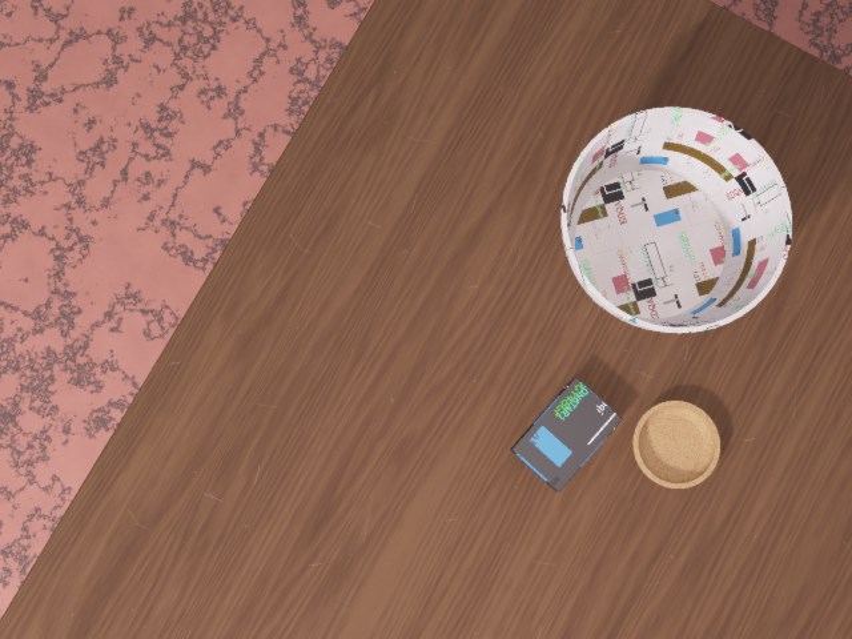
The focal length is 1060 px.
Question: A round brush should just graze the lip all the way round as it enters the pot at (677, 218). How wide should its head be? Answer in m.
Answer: 0.200 m

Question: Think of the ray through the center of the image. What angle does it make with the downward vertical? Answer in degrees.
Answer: 9 degrees

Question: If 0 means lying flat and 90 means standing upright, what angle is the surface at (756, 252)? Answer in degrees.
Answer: 76 degrees

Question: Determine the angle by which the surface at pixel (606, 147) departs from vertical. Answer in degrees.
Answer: 11 degrees

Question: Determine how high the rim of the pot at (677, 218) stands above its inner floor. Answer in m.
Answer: 0.104 m

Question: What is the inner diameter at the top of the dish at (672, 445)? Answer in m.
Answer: 0.074 m

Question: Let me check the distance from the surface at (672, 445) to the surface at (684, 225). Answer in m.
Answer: 0.220 m

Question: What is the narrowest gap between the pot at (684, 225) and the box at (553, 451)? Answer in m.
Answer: 0.069 m

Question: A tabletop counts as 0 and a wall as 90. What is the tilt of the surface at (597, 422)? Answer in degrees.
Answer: 0 degrees

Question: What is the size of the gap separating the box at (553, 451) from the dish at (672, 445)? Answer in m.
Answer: 0.016 m

